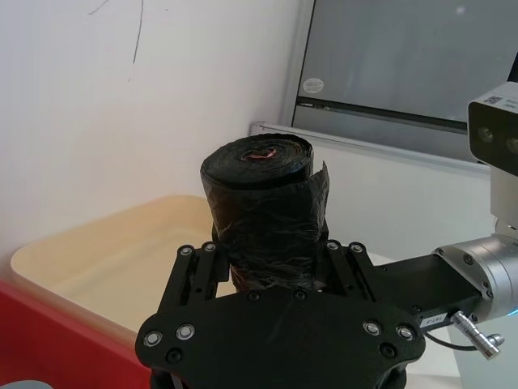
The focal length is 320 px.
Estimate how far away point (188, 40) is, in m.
0.530
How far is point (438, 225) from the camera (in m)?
0.748
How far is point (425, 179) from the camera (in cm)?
73.4
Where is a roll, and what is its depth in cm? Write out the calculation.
Pixel: (263, 211)
Endpoints: (211, 213), (325, 210)
Span in pixels = sqrt((325 - 211)^2 + (213 - 210)^2) = 114 px
Real span: about 5.5 cm
Depth = focal length * real span / span in pixels = 320 * 5.5 / 114 = 15.4 cm
